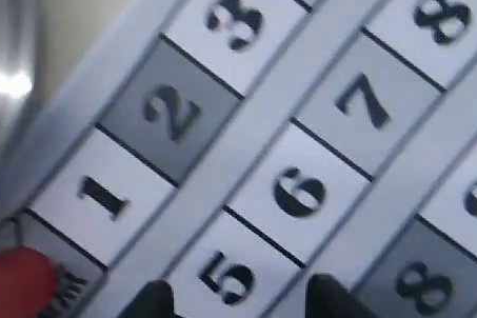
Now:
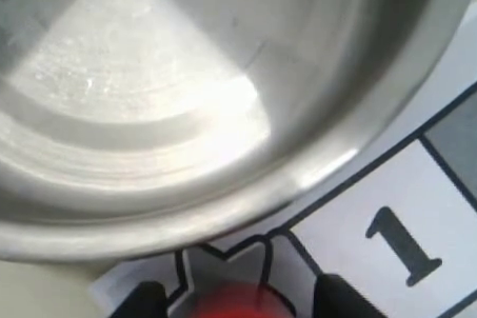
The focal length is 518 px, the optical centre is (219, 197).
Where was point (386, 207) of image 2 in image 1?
[85, 175]
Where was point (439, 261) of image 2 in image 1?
[127, 201]
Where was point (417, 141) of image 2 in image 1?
[94, 126]
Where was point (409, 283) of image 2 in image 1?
[112, 219]
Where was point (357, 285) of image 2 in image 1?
[81, 231]
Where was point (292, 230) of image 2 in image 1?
[29, 207]
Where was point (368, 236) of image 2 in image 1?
[79, 197]
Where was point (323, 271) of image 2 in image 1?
[57, 227]
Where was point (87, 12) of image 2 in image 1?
out of view
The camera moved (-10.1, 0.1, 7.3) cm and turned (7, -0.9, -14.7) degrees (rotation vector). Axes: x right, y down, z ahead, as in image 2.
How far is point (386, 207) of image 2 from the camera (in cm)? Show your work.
Same point in image 1: (85, 175)
Lens distortion: small
With the camera's turn undone = (85, 175) rotated by (-7, 0.9, 14.7) degrees = (96, 206)
Shift in x = 96 - 386 = -290 px
Pixels from centre = 96 - 219 = -123 px
Depth = (focal length × move right - pixels from centre × move ahead) / shift = (518 × (-10.1) - (-123) × 7.3) / (-290) = (-5231.8 - (-897.9)) / (-290) = -4333.9 / (-290) = 14.9 cm
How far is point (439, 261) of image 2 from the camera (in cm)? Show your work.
Same point in image 1: (127, 201)
Lens distortion: small
With the camera's turn undone = (127, 201) rotated by (-7, 0.9, 14.7) degrees = (129, 241)
Shift in x = 129 - 439 = -310 px
Pixels from centre = 129 - 219 = -90 px
Depth = (focal length × move right - pixels from centre × move ahead) / shift = (518 × (-10.1) - (-90) × 7.3) / (-310) = (-5231.8 - (-657)) / (-310) = -4574.8 / (-310) = 14.8 cm
